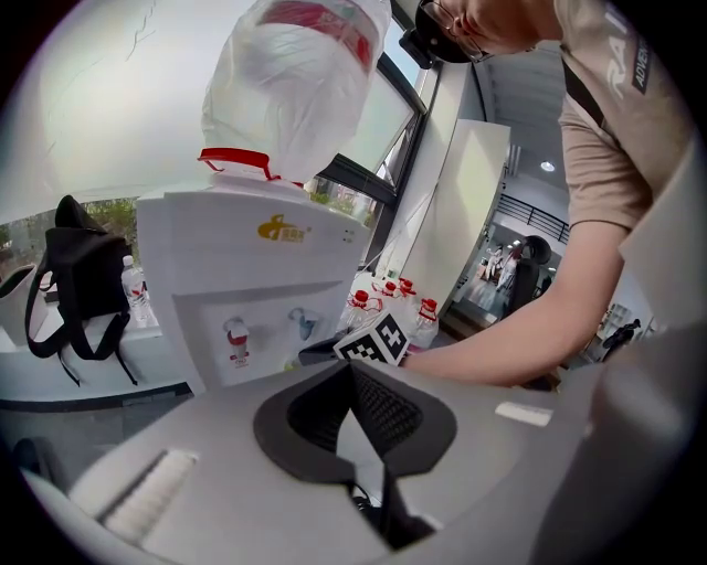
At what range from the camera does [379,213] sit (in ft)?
4.633

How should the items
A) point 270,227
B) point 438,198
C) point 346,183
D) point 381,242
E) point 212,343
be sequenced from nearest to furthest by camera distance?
point 270,227 → point 212,343 → point 346,183 → point 438,198 → point 381,242

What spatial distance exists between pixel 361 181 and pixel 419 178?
1.754 feet

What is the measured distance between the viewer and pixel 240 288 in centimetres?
17.7

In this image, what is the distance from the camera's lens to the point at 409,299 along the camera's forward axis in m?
1.055

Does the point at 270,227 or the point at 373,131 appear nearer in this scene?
the point at 270,227

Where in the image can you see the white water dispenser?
(254, 277)

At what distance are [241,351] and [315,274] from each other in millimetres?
162

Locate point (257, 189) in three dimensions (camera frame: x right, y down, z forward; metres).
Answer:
(-0.126, -0.125, 0.190)

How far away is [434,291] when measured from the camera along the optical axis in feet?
3.904

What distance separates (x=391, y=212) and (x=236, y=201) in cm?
139.4

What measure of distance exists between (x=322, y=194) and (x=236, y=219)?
1.007 meters

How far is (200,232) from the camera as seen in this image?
123mm

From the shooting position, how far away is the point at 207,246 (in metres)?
0.132

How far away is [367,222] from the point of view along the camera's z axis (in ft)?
4.940

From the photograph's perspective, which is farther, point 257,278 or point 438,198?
point 438,198

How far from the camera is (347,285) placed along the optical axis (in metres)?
0.317

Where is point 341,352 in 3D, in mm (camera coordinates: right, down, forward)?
(-14, 99, 222)

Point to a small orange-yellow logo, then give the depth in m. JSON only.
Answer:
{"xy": [284, 228], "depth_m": 0.179}
